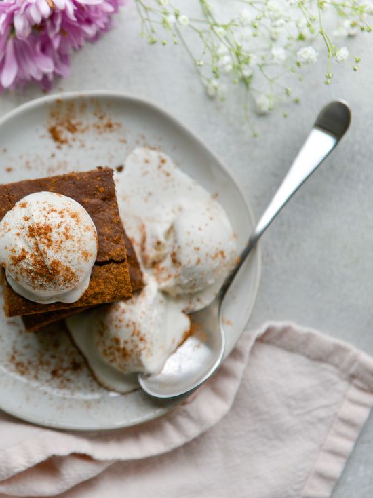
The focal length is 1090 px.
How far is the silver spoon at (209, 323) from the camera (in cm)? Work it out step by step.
Opposite edges: (352, 113), (156, 399)
True size across the view ≈ 19.3 cm
Size in pixels = √((352 − 156)² + (399 − 113)²) = 347 px
Depth = focal length × true size ÷ size in pixels = 1090 × 19.3 ÷ 347 = 60.6 cm
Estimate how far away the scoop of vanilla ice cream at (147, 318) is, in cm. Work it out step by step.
Opposite edges: (106, 363), (175, 303)
True size across the view ≈ 5.0 cm
Size in pixels = √((175 − 106)² + (363 − 303)²) = 91 px
Depth = focal length × true size ÷ size in pixels = 1090 × 5.0 ÷ 91 = 59.9 cm
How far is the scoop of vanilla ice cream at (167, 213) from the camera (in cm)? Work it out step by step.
Opposite edges: (137, 147), (210, 287)
True size across the view ≈ 8.9 cm
Size in pixels = √((210 − 137)² + (287 − 147)²) = 158 px
Depth = focal length × true size ÷ size in pixels = 1090 × 8.9 ÷ 158 = 61.4 cm
